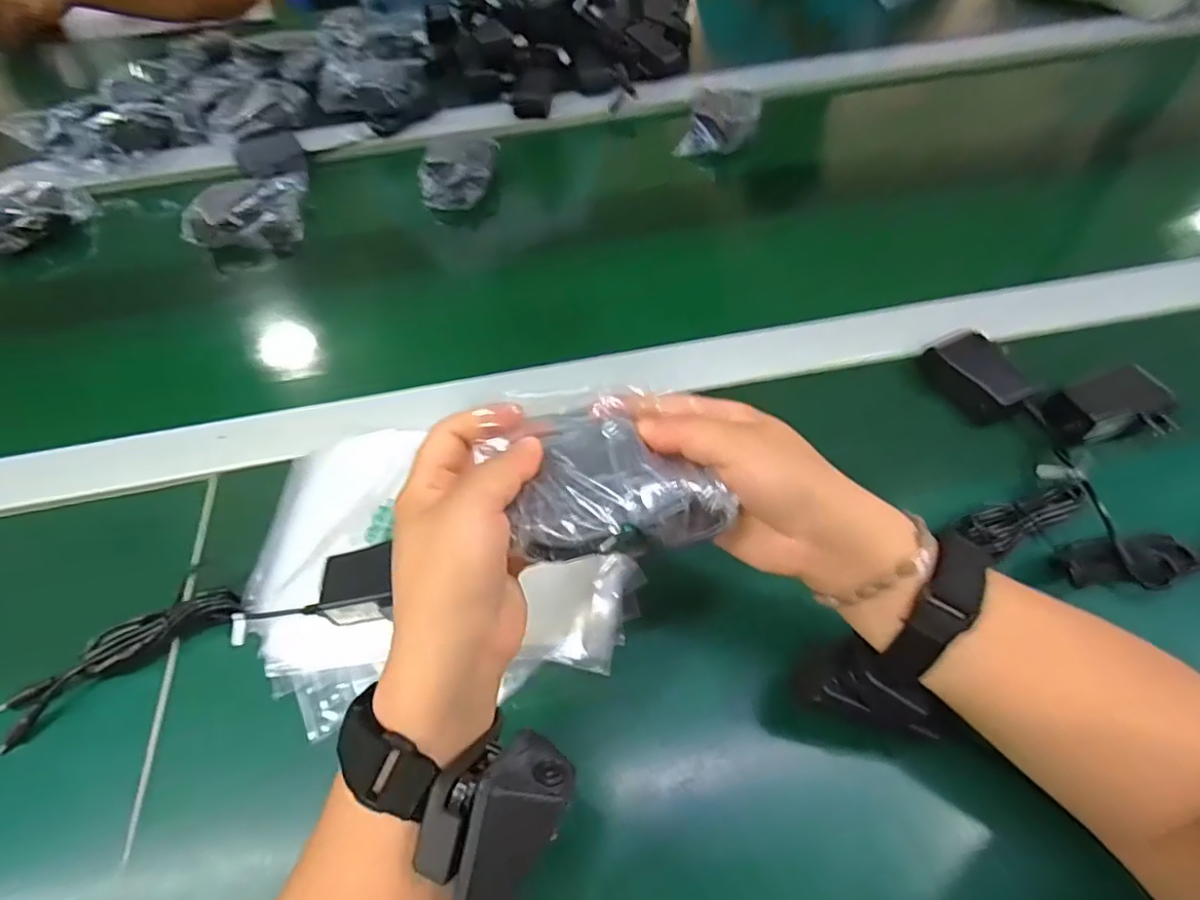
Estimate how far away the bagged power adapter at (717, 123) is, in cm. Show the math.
Edge pixels: (674, 155), (759, 97)
True size ≈ 12.0 cm
Apparent size = sqrt((759 - 674)^2 + (155 - 97)^2) = 103 px
Focal length ≈ 580 px
Distance = focal length * true size / apparent size = 580 * 12.0 / 103 = 67.6 cm
